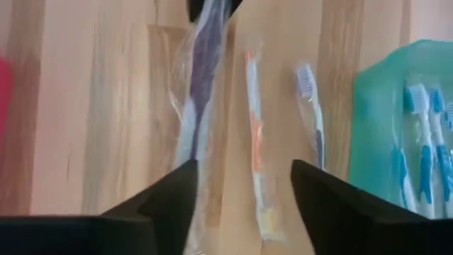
Q: How far are the fingers' ends from the blue toothbrush @ (437, 107)? Roughly is fine.
A: About 260 mm
